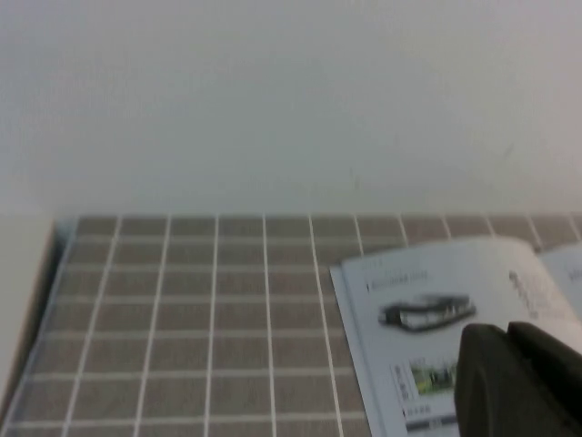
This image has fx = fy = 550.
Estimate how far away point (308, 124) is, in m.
0.502
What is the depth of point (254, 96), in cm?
47.2
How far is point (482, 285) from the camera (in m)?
0.508
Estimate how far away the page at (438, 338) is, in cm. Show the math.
Physical size ≈ 20.3 cm
Edge pixels: (354, 359), (569, 307)
Size in the image = sqrt((569 - 354)^2 + (359 - 307)^2) = 221 px
Distance = focal length * physical size / size in the image = 550 * 20.3 / 221 = 50.5 cm
